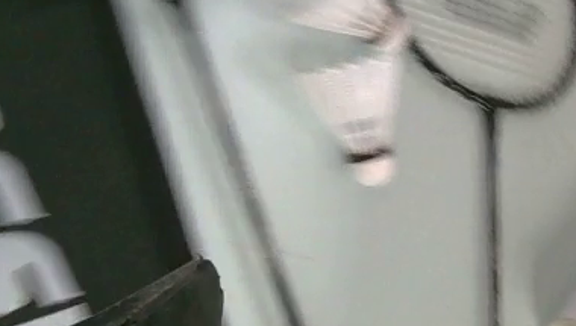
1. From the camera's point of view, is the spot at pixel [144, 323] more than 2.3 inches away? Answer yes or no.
yes
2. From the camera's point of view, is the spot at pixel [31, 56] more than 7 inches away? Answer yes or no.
yes
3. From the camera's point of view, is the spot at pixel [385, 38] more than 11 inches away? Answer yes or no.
yes
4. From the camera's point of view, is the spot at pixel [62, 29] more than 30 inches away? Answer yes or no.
no
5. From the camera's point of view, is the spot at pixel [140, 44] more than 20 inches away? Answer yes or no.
no
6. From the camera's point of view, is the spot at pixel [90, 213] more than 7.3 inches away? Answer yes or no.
yes
